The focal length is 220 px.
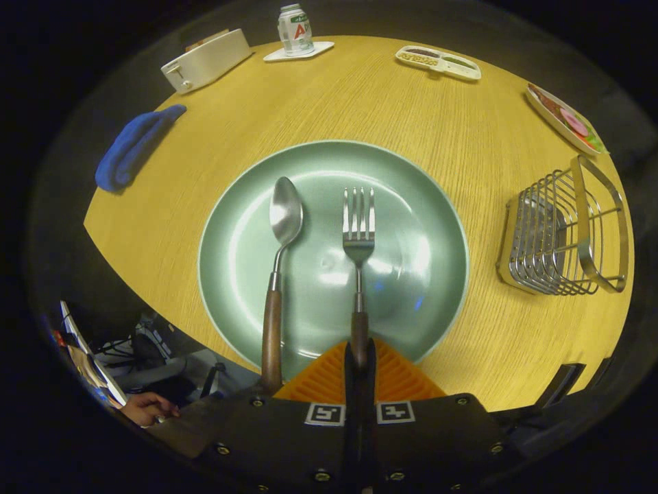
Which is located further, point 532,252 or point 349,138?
point 349,138

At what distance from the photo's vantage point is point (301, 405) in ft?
0.205

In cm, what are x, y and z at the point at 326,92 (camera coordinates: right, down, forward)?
(-1.3, -22.5, 22.1)

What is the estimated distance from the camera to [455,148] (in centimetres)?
17.5

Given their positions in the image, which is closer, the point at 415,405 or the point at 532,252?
the point at 415,405

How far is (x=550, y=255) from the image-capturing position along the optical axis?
0.092 m

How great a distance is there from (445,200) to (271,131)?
195mm

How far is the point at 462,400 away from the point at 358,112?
0.278 metres

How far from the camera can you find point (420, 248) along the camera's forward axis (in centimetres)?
15.0

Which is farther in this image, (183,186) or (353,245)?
(183,186)

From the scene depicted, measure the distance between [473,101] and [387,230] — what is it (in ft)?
0.838

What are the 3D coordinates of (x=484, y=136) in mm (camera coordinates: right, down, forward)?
(163, -144, 174)

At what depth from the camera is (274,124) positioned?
0.214 m

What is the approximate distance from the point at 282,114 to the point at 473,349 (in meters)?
0.333

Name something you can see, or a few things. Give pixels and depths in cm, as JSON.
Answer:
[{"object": "wooden table", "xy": [356, 95], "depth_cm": 21.1}, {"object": "green plate", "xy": [425, 206], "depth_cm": 15.3}]

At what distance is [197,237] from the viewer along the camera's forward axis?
7.49 inches

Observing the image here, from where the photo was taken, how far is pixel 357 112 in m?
0.202

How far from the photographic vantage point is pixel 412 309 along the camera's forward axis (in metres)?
0.139
